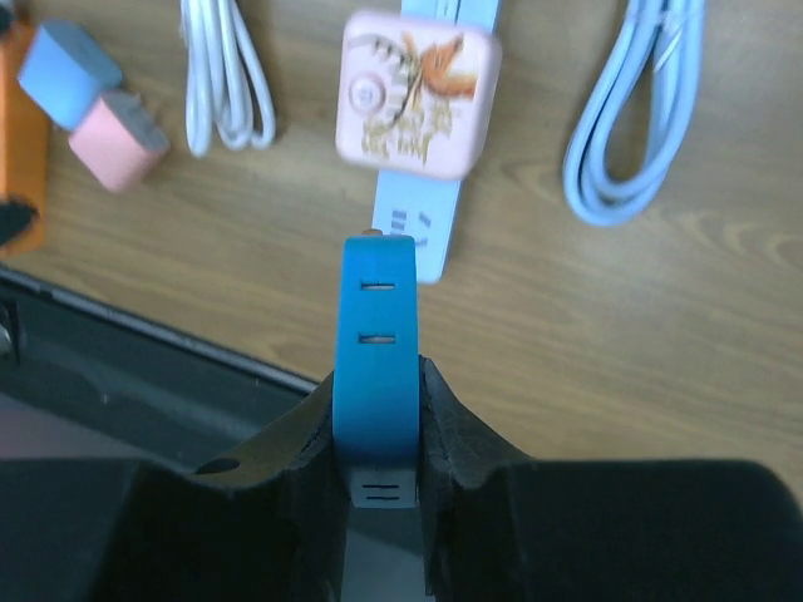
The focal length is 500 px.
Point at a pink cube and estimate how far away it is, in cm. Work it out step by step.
Location: (118, 141)
Edge pixels: (86, 167), (147, 114)
Apparent size = √((147 − 86)² + (167 − 114)²) = 81 px
Actual size ≈ 5.0 cm
Distance = focal length × actual size / apparent size = 500 × 5.0 / 81 = 30.9 cm
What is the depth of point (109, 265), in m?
0.372
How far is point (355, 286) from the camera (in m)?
0.107
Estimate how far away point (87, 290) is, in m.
0.390
